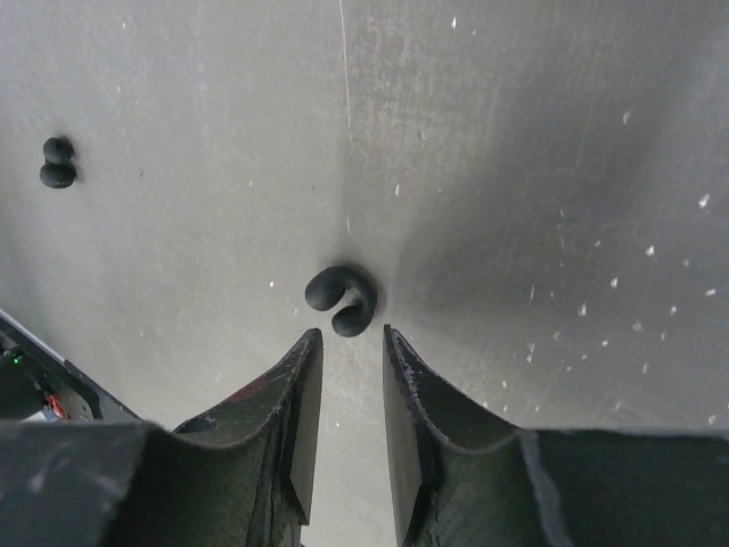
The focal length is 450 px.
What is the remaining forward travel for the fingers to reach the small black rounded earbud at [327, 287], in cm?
1.9 cm.
